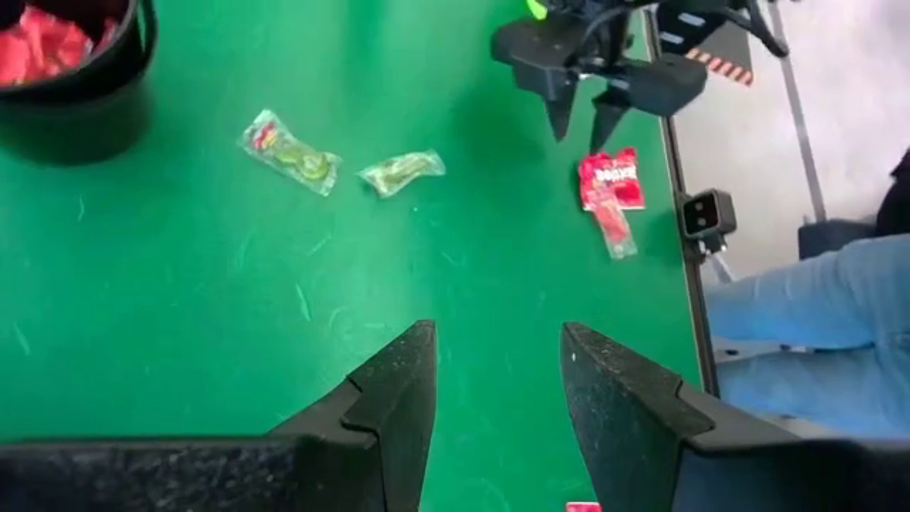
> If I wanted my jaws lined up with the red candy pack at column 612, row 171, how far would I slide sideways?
0.151 metres right.
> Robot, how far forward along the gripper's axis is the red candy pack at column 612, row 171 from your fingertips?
~0.395 metres.
